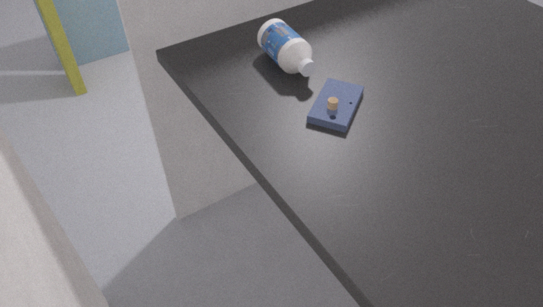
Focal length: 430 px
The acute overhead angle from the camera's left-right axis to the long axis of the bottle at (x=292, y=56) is 61 deg.
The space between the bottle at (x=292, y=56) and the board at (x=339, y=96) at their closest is 3 cm.
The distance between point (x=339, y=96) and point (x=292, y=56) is 11 cm.
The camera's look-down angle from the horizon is 46 deg.
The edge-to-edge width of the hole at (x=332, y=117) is 1 cm.
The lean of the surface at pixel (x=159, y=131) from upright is 0 deg.
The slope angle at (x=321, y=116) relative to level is 2 deg.
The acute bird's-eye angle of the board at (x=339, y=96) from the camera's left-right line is 67 deg.
